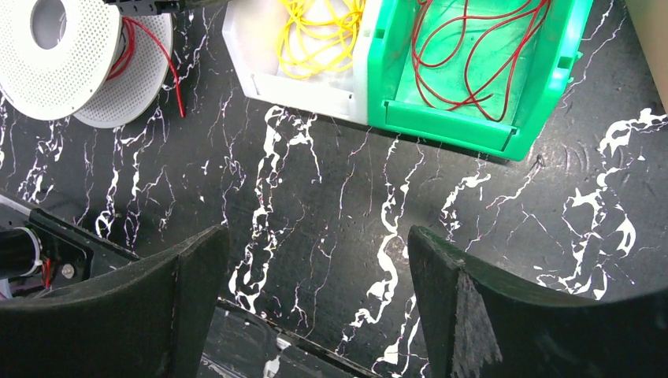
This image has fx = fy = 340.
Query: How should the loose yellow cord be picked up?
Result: Gently, without tangling it
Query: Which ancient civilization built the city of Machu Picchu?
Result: The Inca
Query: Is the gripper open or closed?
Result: Open
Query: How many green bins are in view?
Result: One
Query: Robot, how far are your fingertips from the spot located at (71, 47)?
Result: 353 millimeters.
